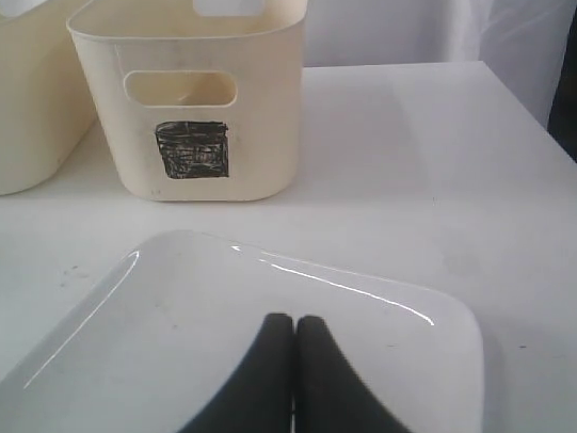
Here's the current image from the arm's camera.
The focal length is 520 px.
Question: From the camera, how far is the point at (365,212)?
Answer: About 44.9 cm

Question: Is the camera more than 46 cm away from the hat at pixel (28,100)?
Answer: I can't find the hat in this picture.

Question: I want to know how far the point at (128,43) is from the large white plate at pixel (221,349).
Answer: About 21.6 cm

